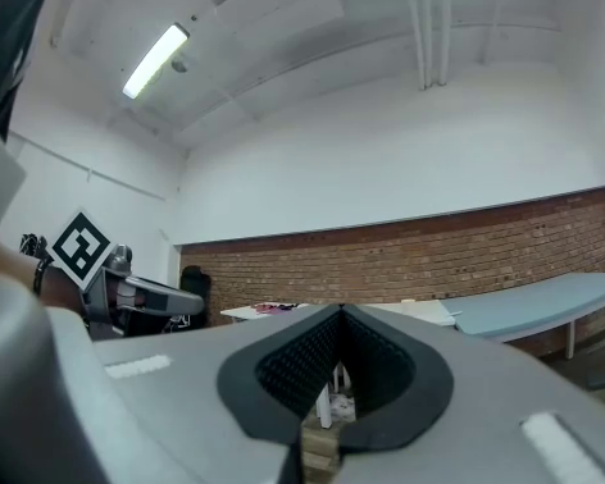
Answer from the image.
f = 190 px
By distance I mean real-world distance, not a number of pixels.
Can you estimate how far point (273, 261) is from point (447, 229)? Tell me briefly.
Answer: The 3D distance between point (447, 229) and point (273, 261) comes to 5.3 feet.
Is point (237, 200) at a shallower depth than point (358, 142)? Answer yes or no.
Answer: No.
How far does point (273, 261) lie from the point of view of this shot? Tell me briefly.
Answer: The range from the camera to point (273, 261) is 6.6 feet.
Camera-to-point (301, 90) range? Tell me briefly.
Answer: Point (301, 90) has a depth from the camera of 6.0 feet.
